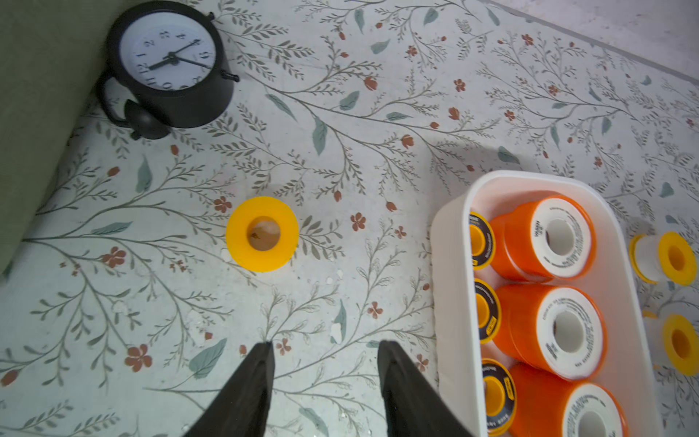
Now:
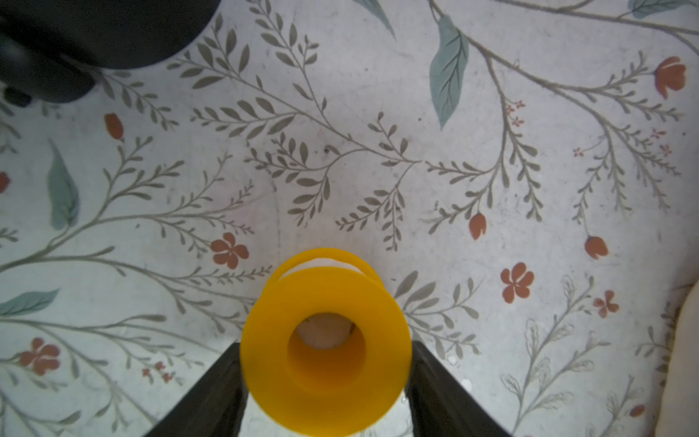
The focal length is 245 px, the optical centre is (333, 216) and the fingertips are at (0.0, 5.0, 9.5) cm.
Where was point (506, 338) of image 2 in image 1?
[356, 248]
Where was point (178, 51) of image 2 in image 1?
[207, 123]
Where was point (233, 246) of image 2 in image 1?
[224, 202]
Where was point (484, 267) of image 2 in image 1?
[342, 214]
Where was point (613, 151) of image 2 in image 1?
[390, 167]
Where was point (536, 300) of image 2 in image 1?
[368, 230]
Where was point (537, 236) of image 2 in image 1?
[364, 201]
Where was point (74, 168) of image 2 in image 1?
[152, 166]
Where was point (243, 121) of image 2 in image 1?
[233, 150]
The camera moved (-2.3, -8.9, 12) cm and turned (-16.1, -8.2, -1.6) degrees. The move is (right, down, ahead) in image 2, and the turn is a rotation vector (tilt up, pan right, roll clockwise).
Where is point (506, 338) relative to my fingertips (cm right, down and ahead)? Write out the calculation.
Match in image 1: (356, 248)
Lens distortion: small
Corrected for the turn = (356, 248) rotated by (16.1, 8.2, 1.6) degrees = (392, 180)
Shift in y = 180 - 338 = -158 px
Pixels from centre = 180 - 216 = -36 px
Depth = (focal length * move down - pixels from centre * move ahead) / shift = (245 * (-8.9) - (-36) * 12) / (-158) = (-2180.5 - (-432)) / (-158) = -1748.5 / (-158) = 11.1 cm
Right of the camera ~ 7.9 cm
Down from the camera ~ 5.2 cm
From the fingertips = (right, down, depth) - fingertips = (7.9, 5.2, 11.1) - (0.0, 5.0, 9.5) = (7.9, 0.2, 1.6) cm
Between the fingers? no
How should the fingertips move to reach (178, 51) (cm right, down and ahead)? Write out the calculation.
Match in image 1: (207, 123)
Lens distortion: small, but non-square pixels can throw off triangulation
Estimated depth ~ 9.5 cm
Right of the camera ~ -6.0 cm
Down from the camera ~ -6.0 cm
From the fingertips = (right, down, depth) - fingertips = (-6.0, -6.0, 9.5) - (0.0, 5.0, 9.5) = (-6.0, -11.0, 0.0) cm
Between the fingers? no
